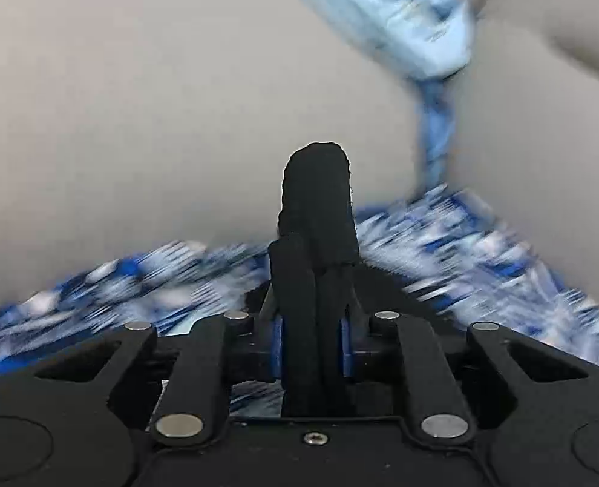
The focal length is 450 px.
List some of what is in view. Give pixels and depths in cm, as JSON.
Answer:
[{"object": "pants", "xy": [478, 253], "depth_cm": 42.2}]

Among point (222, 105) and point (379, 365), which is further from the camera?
point (222, 105)

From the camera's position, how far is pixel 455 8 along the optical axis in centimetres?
54.4

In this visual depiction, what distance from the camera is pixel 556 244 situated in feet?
1.409

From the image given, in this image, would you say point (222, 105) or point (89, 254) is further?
point (222, 105)

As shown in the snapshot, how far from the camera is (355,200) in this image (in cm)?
39.1

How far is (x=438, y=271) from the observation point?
0.354 m

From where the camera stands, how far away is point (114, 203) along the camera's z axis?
0.227 m

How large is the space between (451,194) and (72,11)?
0.418m

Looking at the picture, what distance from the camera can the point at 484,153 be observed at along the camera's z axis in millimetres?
473

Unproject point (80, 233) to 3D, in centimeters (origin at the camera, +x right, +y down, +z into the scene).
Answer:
(-11.3, -0.3, 21.3)

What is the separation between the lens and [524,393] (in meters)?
0.068

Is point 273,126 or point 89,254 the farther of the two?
point 273,126

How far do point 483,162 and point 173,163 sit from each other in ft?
1.181

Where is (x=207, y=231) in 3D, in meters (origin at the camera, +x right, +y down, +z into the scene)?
(-0.057, -0.007, 0.276)

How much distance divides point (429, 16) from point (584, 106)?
0.235 m

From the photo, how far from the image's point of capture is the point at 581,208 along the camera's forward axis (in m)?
0.410
